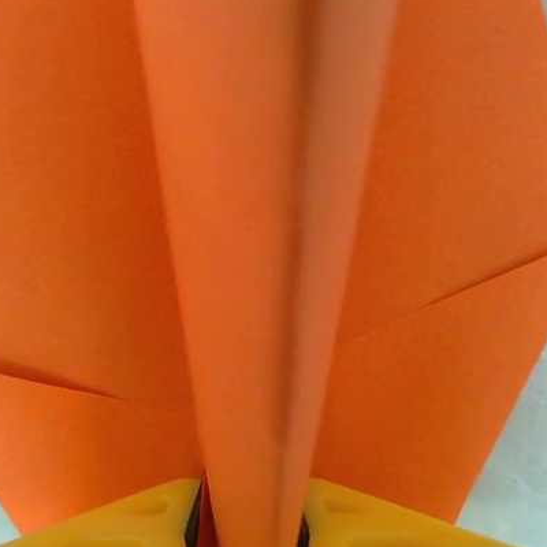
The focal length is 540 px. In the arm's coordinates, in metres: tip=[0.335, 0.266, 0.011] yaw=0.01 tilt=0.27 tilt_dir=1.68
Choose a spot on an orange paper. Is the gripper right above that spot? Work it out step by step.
Orange paper: pixel (257, 230)
Where the gripper would land: (245, 504)
Offset right in the picture ~ 0.002 m
Offset up in the picture ~ 0.047 m
Picture right, in the arm's axes = (cos(yaw), sin(yaw)) = (cos(0.01), sin(0.01)) = (1.000, 0.010)
Picture up, in the arm's axes = (-sin(yaw), cos(yaw)) = (-0.010, 1.000)
Move = offset right * picture right + offset up * picture up = 0.002 * (1.000, 0.010) + 0.047 * (-0.010, 1.000) = (0.002, 0.047) m
Target = tip + move = (0.335, 0.266) + (0.002, 0.047) = (0.337, 0.313) m
Distance to move = sqrt(0.002**2 + 0.047**2) = 0.047 m
Lined up (within 0.02 m)? 0.047 >= 0.02, so no
